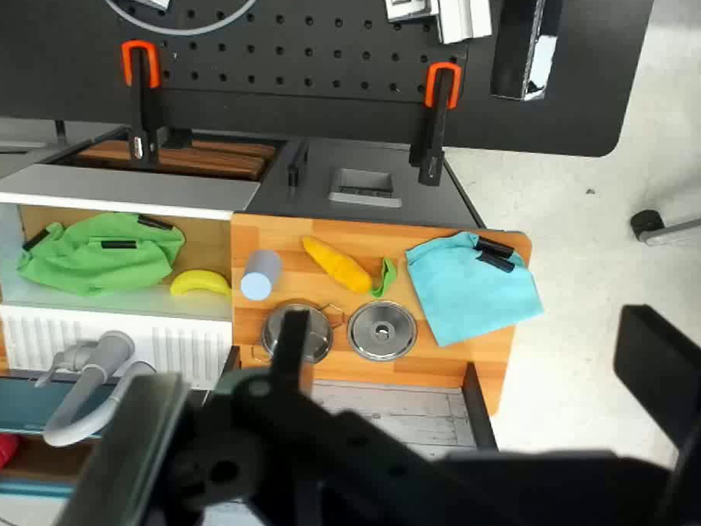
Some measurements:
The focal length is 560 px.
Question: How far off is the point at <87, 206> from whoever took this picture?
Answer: About 0.758 metres from the camera.

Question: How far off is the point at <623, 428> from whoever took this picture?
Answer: About 1.487 metres from the camera.

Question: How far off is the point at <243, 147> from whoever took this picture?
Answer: About 1.135 metres from the camera.

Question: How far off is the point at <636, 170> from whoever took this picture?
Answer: About 1.218 metres from the camera.

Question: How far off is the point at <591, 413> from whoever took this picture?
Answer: About 1.476 metres from the camera.

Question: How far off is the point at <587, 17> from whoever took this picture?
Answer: About 0.481 metres from the camera.

